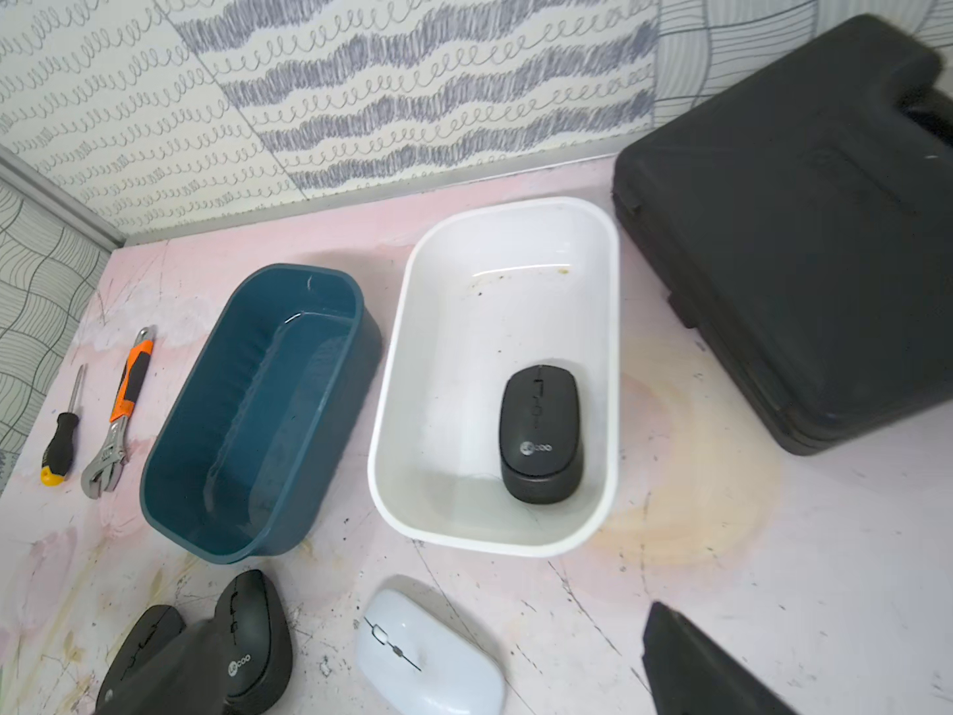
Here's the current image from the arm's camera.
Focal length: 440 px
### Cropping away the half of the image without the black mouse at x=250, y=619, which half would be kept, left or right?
Left.

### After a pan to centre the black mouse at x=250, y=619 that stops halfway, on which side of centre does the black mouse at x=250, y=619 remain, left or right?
Left.

